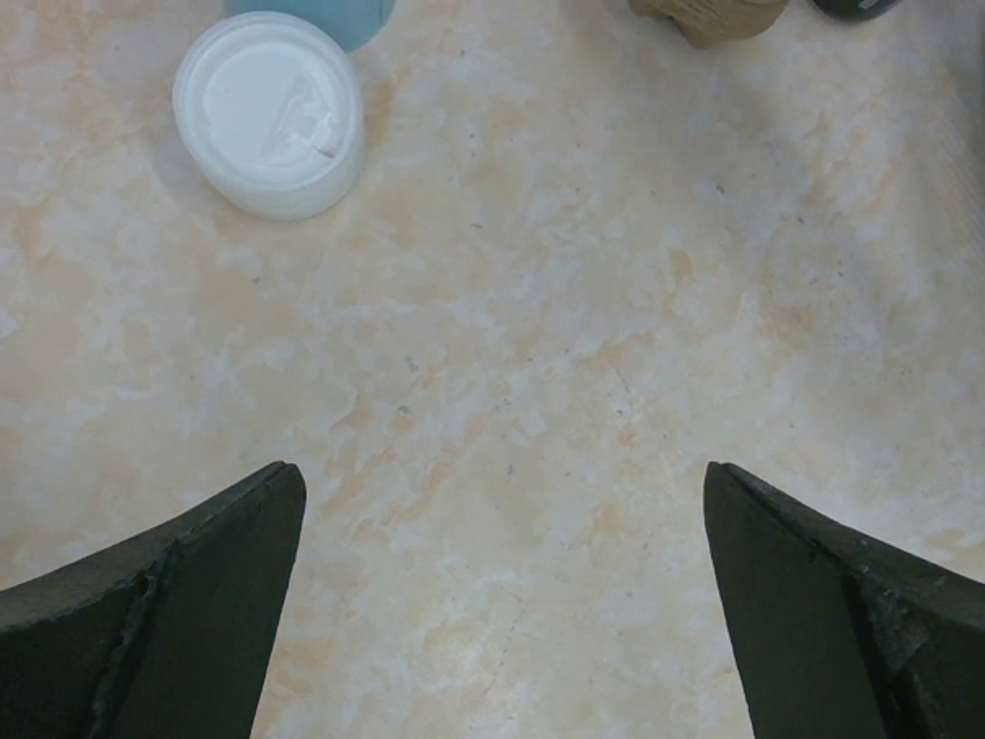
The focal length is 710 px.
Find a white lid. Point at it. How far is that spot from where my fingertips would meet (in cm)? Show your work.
Where the fingertips would meet: at (501, 483), depth ≈ 14.9 cm
White lid: at (266, 88), depth ≈ 35.5 cm
Ahead = object depth − fingertip depth = 35.5 − 14.9 = 20.6 cm
Right of the fingertips ≈ -11.9 cm
Down from the fingertips ≈ -17.3 cm
Total distance = √(ahead² + right² + down²) = √(20.6² + (-11.9)² + (-17.3)²) = 29.4 cm
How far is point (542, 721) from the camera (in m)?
0.385
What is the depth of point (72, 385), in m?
0.372
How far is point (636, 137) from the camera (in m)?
0.439
